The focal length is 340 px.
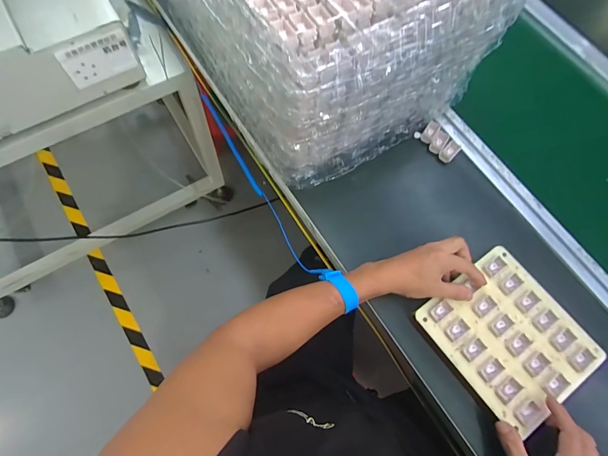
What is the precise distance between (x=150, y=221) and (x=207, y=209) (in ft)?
0.705

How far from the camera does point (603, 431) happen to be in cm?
56.5

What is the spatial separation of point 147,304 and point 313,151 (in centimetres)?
94.2

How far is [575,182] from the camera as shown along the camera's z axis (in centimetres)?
90.4

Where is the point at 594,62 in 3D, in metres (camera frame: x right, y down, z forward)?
(0.565, -0.321, 0.718)

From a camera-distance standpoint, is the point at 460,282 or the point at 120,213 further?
the point at 120,213

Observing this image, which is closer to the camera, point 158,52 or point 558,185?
point 158,52

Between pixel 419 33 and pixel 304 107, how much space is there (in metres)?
0.152

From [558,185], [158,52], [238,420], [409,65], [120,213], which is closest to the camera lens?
[238,420]

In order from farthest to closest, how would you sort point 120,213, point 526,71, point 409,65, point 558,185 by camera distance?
point 120,213 > point 558,185 > point 526,71 > point 409,65

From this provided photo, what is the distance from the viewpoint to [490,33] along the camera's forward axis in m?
0.473

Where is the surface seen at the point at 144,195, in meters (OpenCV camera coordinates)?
(-0.646, -0.130, 1.348)

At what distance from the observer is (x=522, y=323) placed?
492 mm

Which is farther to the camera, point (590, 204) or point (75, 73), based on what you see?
point (590, 204)

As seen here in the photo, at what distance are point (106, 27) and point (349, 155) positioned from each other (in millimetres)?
470

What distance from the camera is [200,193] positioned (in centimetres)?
122.4

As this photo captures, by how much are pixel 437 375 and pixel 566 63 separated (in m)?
0.697

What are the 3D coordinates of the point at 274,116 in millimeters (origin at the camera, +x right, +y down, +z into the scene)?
(-39, -139, 436)

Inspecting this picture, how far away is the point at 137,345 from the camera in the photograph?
3.711 ft

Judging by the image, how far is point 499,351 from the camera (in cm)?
48.1

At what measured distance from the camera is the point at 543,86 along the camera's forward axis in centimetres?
84.6

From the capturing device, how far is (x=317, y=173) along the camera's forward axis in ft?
1.836

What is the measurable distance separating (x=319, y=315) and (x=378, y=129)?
304 millimetres
